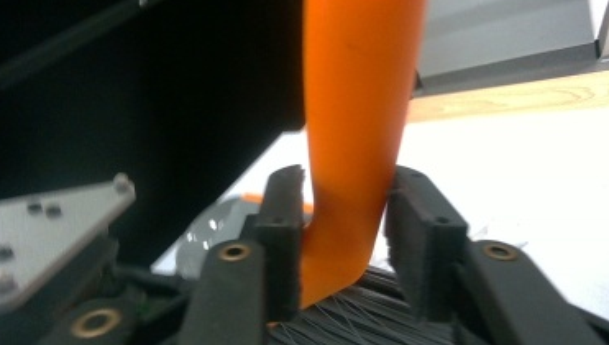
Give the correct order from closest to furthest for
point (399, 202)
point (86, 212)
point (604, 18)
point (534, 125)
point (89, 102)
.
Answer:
1. point (399, 202)
2. point (86, 212)
3. point (534, 125)
4. point (89, 102)
5. point (604, 18)

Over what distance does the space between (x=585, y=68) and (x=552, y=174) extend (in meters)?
1.478

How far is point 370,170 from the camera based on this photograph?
0.288 ft

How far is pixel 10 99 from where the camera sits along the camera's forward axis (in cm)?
57.7

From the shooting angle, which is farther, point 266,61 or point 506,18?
point 506,18

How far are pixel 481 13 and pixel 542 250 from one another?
1.554 meters

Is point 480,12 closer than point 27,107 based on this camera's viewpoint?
No

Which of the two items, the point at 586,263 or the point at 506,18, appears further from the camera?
the point at 506,18

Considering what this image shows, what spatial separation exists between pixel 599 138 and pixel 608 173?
1.71 inches

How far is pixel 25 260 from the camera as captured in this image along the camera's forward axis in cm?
11.5

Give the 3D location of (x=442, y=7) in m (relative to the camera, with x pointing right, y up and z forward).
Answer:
(0.604, 0.723, 1.546)

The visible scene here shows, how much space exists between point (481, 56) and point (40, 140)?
167.1 centimetres

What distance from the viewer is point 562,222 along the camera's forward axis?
0.246 metres

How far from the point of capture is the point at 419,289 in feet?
0.251

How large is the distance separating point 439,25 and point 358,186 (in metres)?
1.765

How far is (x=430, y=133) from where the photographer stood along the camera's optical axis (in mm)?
422

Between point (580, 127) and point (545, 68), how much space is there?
145.4cm

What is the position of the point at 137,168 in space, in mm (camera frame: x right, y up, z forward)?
(-325, 8, 700)

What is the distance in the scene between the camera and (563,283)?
0.216 meters

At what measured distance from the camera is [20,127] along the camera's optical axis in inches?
23.09

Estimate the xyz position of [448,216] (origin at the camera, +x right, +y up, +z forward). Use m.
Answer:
(0.031, -0.009, 0.075)

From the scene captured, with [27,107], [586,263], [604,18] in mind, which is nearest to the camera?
[586,263]

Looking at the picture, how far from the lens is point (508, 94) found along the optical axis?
43.2 centimetres
